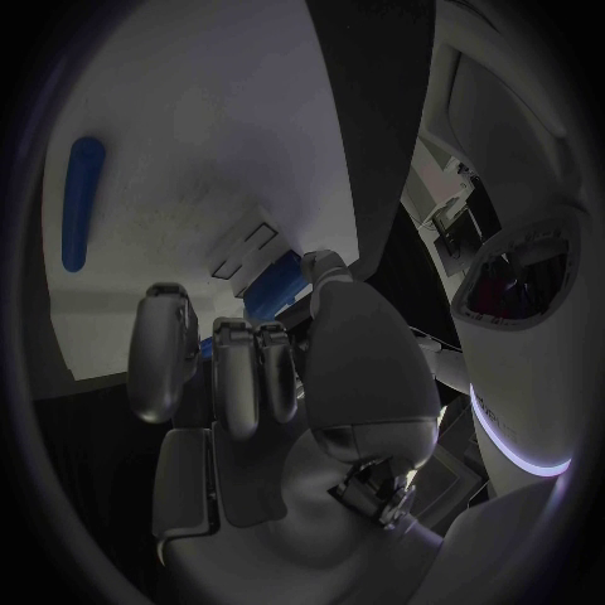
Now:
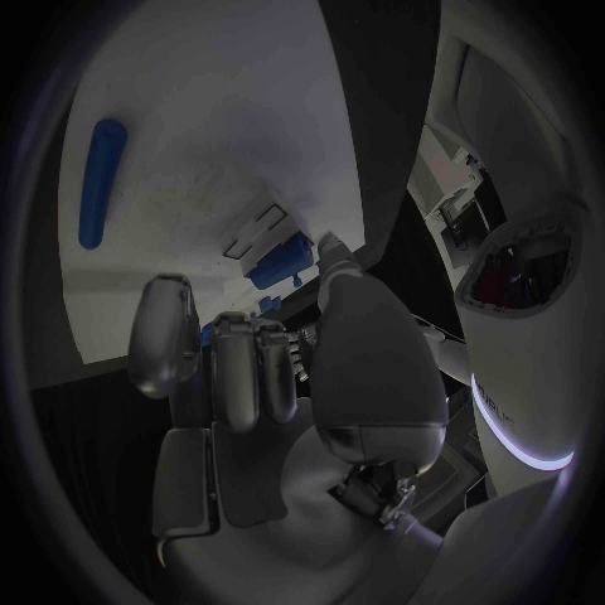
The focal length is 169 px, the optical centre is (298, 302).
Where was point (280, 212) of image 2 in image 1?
[270, 231]
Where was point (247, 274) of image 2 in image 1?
[238, 294]
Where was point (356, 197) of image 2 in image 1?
[348, 212]
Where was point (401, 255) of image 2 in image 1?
[395, 266]
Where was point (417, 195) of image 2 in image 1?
[410, 206]
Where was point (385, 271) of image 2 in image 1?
[379, 283]
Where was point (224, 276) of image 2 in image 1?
[215, 296]
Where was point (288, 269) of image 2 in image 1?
[279, 287]
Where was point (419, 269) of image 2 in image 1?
[413, 279]
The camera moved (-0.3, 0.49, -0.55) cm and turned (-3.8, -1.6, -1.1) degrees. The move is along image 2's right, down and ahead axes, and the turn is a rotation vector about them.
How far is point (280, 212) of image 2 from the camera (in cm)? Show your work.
Same point in image 1: (270, 231)
Lens distortion: too large to triangulate
Estimated depth ~ 11.9 cm
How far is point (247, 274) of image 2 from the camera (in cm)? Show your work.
Same point in image 1: (238, 294)
Lens distortion: small
Corrected for the turn = (238, 294) rotated by (3.8, 1.6, 1.1) degrees = (243, 282)
Disparity in y = 282 - 274 = 8 px, too small to triangulate
Estimated depth ~ 16.5 cm
